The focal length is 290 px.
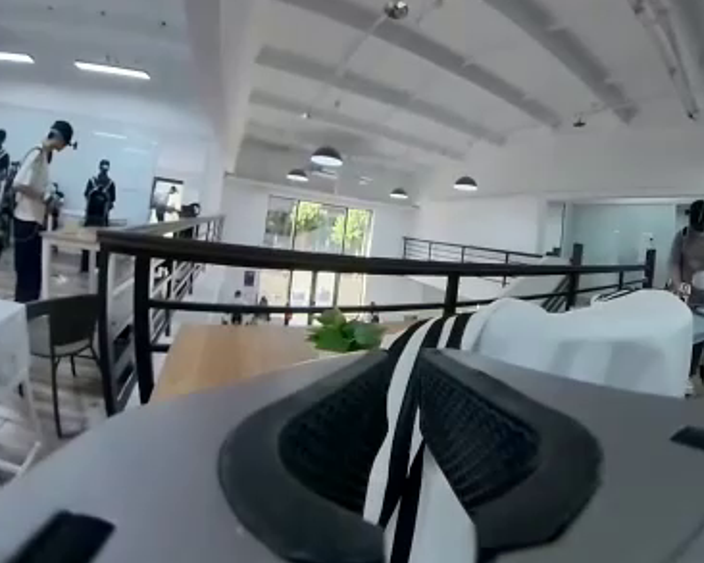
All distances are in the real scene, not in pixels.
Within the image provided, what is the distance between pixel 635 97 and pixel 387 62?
400.7cm

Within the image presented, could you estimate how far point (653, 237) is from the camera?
3.327m

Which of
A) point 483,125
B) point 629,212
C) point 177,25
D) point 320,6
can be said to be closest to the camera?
point 320,6

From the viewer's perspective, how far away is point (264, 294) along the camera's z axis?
8.565 m

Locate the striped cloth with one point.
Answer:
(424, 525)

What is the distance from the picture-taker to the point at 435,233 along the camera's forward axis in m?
6.865

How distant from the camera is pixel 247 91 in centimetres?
467.6

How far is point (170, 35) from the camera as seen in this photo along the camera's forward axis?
3.290 m

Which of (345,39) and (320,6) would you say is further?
(345,39)

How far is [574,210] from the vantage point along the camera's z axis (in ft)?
14.875

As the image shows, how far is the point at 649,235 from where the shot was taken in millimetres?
3378

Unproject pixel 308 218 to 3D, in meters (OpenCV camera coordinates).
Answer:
(-0.983, -1.376, 6.409)

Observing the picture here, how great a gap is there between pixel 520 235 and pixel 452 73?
3.492 meters

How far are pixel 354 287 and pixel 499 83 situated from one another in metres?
6.596

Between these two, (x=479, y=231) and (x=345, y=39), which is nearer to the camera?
(x=345, y=39)

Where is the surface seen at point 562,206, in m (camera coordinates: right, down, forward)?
(4.080, -1.299, 4.617)

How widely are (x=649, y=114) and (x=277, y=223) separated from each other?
7.608 m

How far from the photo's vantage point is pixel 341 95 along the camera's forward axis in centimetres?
471.3
